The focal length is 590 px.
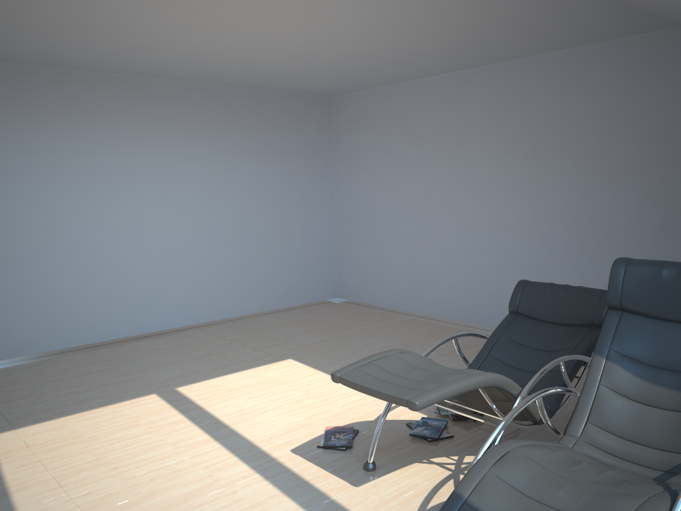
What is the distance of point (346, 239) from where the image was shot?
27.6 ft

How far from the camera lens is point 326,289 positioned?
8546mm

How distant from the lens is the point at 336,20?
4.52 metres

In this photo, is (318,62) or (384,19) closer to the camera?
(384,19)

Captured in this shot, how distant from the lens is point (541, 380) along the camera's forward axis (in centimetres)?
363

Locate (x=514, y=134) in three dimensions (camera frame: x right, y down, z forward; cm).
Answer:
(184, -128, 623)

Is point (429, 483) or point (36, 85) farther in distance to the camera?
point (36, 85)

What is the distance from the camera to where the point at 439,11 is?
4359mm

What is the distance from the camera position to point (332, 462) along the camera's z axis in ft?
11.8

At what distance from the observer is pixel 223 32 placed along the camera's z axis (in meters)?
4.79

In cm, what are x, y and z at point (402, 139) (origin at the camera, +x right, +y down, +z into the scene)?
(78, -146, 743)

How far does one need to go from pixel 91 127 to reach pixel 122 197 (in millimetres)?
793

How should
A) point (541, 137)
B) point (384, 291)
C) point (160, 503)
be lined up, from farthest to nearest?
point (384, 291), point (541, 137), point (160, 503)

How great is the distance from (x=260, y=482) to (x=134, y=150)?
4424 millimetres

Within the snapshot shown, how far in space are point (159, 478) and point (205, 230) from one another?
4.12 metres

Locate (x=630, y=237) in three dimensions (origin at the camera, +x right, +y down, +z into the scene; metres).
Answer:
(2.67, -0.16, 5.43)

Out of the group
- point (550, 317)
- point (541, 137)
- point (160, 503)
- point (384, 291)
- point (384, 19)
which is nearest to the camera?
point (160, 503)

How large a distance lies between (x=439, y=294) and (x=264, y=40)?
12.0 ft

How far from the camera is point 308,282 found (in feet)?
27.3

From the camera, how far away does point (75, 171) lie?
6.17m

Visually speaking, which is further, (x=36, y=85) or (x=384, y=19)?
(x=36, y=85)

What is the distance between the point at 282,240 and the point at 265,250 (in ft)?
1.03

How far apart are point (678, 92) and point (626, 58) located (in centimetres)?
57
